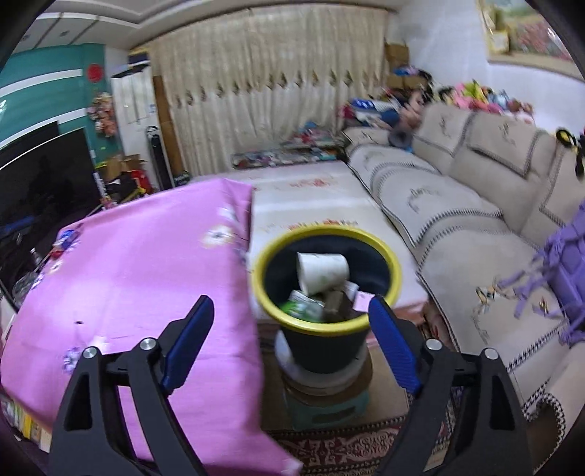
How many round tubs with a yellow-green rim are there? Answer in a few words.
Just one.
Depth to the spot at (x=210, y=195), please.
0.485 metres, roughly.
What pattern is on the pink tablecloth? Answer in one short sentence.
It has scattered flowers printed on it.
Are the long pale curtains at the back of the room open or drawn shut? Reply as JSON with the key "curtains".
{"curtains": "drawn shut"}
